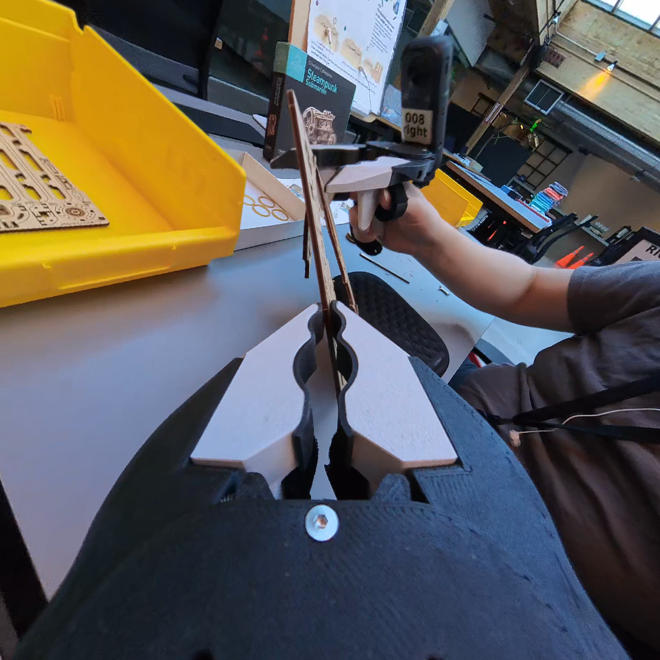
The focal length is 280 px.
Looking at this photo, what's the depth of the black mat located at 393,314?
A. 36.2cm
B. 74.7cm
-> A
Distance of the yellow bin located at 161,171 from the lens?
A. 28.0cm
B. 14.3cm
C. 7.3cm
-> A
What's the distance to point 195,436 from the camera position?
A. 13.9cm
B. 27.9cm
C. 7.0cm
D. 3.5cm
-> C
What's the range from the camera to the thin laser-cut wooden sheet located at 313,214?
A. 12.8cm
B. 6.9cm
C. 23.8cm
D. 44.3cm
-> A
